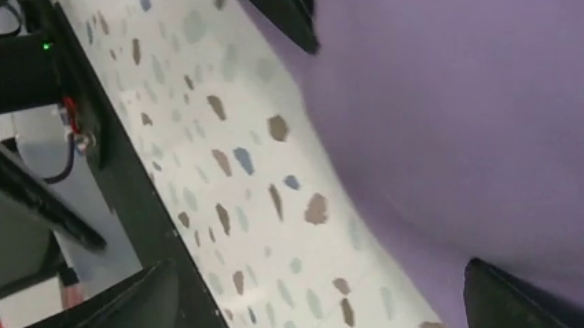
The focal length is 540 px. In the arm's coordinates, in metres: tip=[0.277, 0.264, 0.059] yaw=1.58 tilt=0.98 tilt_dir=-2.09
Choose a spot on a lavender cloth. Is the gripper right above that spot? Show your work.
Lavender cloth: at (526, 87)
Going straight down, the gripper lands at: (417, 233)
Gap right in the image ≈ 0.033 m
Gap up in the image ≈ 0.053 m
Image right, in the arm's axes = (cos(yaw), sin(yaw)) = (cos(1.58), sin(1.58)) = (-0.009, 1.000)
Image up, in the arm's axes = (-sin(yaw), cos(yaw)) = (-1.000, -0.009)
Move = gap right × image right + gap up × image up = 0.033 × (-0.009, 1.000) + 0.053 × (-1.000, -0.009) = (-0.053, 0.033) m
New position = tip + move = (0.277, 0.264) + (-0.053, 0.033) = (0.224, 0.297) m
Length of the move = √((-0.053)² + 0.033²) = 0.062 m
Lined up (within 0.02 m)? 0.062 ≥ 0.02, so no
